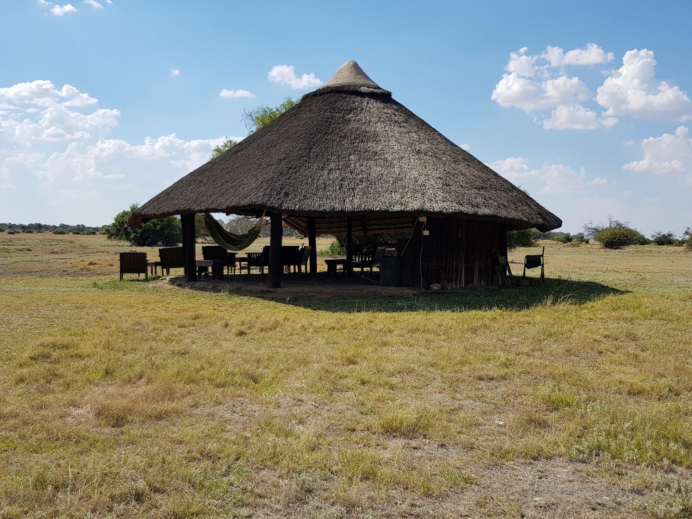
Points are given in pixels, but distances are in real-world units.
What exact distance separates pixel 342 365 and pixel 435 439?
7.02 ft

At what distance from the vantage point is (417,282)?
1262 centimetres

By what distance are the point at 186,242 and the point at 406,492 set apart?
12671mm

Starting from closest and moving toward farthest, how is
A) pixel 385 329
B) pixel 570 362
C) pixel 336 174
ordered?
pixel 570 362
pixel 385 329
pixel 336 174

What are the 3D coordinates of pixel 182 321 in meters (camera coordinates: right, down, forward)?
(-2.62, 0.99, 8.28)

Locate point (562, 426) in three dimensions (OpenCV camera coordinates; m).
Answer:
(1.70, 1.31, 4.06)

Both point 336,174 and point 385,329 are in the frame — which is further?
point 336,174

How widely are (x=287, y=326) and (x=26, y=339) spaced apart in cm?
356

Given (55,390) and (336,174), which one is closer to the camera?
(55,390)

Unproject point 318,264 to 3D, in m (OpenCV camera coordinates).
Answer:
(-1.34, 0.23, 25.08)

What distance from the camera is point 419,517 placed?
2.88 m

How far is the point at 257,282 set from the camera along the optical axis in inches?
540

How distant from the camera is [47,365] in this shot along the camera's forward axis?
5.54 meters

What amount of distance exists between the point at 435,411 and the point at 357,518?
1641 mm

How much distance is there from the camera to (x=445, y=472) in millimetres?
3342

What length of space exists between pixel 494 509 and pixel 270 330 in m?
5.31

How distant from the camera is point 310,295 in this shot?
11.8 metres

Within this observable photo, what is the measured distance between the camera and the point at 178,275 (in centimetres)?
1725

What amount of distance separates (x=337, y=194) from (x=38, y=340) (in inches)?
254

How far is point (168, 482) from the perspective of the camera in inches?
123

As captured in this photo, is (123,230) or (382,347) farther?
(123,230)

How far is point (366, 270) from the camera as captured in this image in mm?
19938

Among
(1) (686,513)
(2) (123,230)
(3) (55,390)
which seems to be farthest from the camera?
(2) (123,230)
